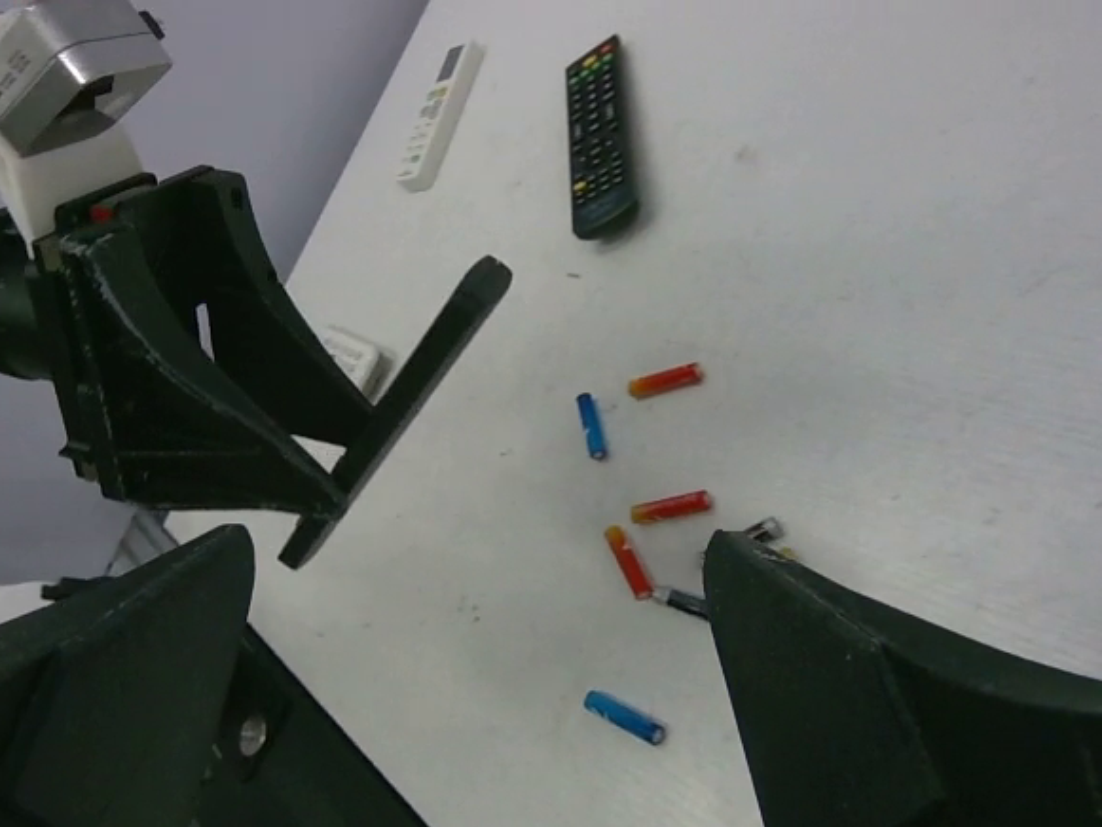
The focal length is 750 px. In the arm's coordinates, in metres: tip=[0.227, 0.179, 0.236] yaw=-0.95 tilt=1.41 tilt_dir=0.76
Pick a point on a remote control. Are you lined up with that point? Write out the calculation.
Remote control: pixel (602, 188)
Spot straight below the gripper: (843, 703)
Gap right in the picture ≈ -0.073 m
Gap up in the picture ≈ 0.324 m
Picture right, in the arm's axes = (cos(yaw), sin(yaw)) = (cos(-0.95), sin(-0.95)) = (0.582, -0.813)
Picture up, in the arm's axes = (-sin(yaw), cos(yaw)) = (0.813, 0.582)
Move = gap right × picture right + gap up × picture up = -0.073 × (0.582, -0.813) + 0.324 × (0.813, 0.582) = (0.221, 0.248) m
Target = tip + move = (0.227, 0.179) + (0.221, 0.248) = (0.448, 0.427) m
Distance to move = √(0.221² + 0.248²) = 0.332 m
Lined up (within 0.02 m)? 0.332 ≥ 0.02, so no
